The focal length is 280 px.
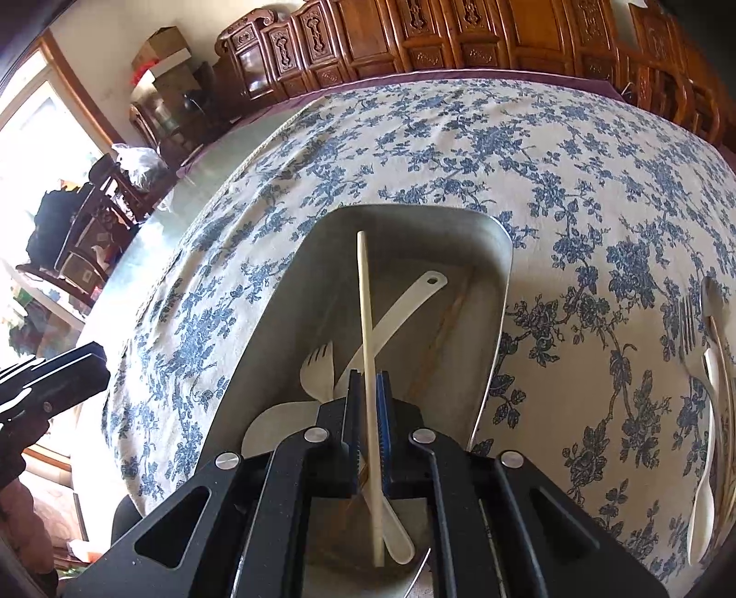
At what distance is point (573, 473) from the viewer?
103 mm

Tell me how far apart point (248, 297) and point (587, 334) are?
271mm

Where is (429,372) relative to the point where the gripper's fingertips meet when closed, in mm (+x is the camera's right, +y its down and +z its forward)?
(36, 0, 31)

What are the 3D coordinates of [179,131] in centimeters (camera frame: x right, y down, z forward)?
(-110.1, -105.6, 114.7)

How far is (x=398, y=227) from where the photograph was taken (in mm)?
174

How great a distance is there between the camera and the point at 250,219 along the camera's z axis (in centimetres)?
31.5

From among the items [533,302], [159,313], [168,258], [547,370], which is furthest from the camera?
[168,258]

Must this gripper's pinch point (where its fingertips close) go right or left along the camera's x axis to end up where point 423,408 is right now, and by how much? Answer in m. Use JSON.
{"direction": "right", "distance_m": 0.031}

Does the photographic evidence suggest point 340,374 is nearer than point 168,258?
Yes

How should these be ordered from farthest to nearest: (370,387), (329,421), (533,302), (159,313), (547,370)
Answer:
(159,313), (533,302), (547,370), (370,387), (329,421)

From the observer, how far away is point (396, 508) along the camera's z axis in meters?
0.124

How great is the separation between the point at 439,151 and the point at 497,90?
0.825ft

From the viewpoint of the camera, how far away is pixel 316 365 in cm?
16.7

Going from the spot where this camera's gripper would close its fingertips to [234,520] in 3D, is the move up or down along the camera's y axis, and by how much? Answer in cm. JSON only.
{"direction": "down", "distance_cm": 1.6}

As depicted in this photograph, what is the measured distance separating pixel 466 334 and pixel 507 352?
2.7 centimetres

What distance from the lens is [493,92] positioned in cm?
33.0

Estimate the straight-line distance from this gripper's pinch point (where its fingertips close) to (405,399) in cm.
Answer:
3.8

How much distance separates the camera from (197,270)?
0.305 metres

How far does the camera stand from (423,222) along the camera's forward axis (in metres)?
0.162

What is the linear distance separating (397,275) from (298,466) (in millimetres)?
154

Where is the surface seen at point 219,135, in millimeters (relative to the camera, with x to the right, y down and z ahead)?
(-852, -1019, 1252)

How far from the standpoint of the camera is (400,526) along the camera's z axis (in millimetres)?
113

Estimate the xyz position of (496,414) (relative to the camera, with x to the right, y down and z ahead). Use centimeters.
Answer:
(7.1, 5.7, 13.6)

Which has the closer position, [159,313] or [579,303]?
[579,303]

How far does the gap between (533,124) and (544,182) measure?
0.139 metres

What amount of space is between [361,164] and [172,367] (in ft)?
0.989

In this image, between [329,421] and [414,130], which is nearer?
[329,421]
